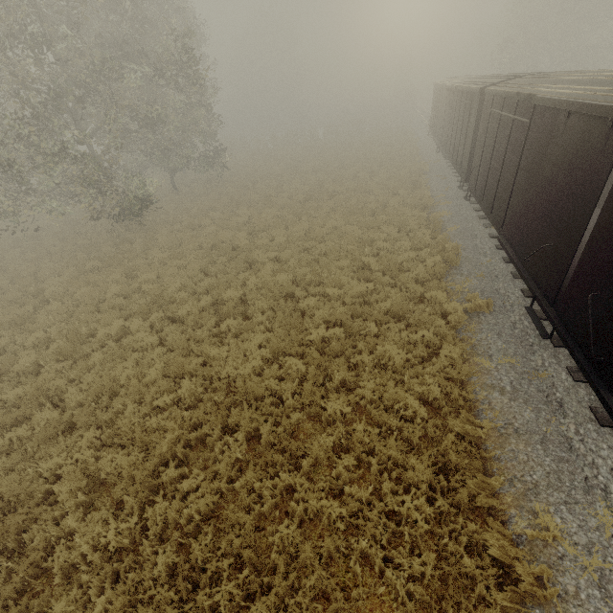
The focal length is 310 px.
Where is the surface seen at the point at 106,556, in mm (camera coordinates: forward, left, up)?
(5156, 3360, -4214)

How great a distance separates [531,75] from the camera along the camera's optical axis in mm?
10695

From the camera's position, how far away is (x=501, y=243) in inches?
353

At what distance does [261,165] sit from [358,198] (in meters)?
15.9

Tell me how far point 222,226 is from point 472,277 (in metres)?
12.9

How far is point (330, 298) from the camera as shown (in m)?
10.7

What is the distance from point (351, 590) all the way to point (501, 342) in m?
6.16

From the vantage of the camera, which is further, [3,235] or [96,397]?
[3,235]

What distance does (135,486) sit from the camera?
5.68m

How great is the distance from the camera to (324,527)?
5.16m

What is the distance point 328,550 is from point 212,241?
1366cm

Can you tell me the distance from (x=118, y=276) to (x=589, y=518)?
15835 mm

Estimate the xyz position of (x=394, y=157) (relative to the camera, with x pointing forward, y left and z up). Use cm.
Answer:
(2705, -773, 1314)

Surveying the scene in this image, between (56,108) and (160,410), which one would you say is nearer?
(160,410)

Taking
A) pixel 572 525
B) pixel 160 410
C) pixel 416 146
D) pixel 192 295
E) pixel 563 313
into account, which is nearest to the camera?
pixel 572 525

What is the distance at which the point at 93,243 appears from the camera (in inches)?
686

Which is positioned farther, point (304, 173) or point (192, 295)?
point (304, 173)

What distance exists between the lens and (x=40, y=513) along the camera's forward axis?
5777mm

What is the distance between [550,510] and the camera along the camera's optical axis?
4711 millimetres

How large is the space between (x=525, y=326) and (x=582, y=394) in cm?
218

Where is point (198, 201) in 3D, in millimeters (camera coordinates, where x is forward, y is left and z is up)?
(21938, 7712, 7507)

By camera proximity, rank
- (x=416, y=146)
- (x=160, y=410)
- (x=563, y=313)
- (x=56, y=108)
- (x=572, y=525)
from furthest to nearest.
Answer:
(x=416, y=146)
(x=56, y=108)
(x=160, y=410)
(x=563, y=313)
(x=572, y=525)

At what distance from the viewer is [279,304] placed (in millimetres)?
10711
